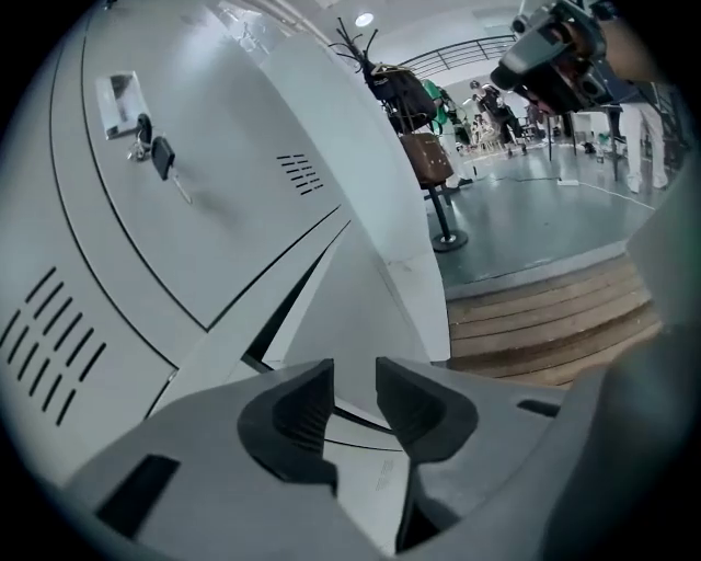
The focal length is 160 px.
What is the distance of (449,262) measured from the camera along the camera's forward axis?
99.3cm

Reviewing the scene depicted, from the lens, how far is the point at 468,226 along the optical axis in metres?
1.173

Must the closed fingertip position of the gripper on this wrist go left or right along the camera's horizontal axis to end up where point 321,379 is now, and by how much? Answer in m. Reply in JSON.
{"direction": "left", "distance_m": 0.025}

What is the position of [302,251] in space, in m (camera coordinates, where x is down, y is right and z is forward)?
(-0.029, -0.053, 0.173)

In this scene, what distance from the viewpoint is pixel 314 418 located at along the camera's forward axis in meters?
0.071

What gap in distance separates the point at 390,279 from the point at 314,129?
0.337 meters

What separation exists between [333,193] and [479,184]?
250.7 centimetres

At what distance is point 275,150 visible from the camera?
0.540 feet

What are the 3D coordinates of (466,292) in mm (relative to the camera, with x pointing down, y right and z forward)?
(79, 642, 821)

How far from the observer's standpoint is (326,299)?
0.180 meters

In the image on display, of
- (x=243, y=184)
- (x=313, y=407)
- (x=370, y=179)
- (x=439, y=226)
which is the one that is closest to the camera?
(x=313, y=407)

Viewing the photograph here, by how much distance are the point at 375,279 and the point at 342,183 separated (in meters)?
0.191

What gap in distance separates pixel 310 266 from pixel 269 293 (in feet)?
0.193

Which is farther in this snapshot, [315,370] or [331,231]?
[331,231]

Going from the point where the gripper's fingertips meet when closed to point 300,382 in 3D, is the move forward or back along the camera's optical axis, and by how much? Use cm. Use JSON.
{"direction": "back", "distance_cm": 4.3}

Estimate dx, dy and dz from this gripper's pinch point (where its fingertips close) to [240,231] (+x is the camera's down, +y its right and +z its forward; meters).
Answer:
(-0.092, -0.100, 0.008)

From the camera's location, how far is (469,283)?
791 mm

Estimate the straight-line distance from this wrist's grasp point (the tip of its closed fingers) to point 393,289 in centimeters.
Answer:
27.9

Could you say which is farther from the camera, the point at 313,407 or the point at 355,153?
the point at 355,153

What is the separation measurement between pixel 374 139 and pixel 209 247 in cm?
27.1

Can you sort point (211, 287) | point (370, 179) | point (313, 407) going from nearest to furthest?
1. point (313, 407)
2. point (211, 287)
3. point (370, 179)

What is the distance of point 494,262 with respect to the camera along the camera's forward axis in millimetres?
782

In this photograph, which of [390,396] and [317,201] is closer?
[390,396]

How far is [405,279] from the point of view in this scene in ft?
1.255

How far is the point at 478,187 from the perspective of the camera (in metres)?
1.637

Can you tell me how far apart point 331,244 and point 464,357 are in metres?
0.770

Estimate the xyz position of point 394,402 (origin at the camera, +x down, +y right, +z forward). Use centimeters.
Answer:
(6.7, 2.3, 7.4)
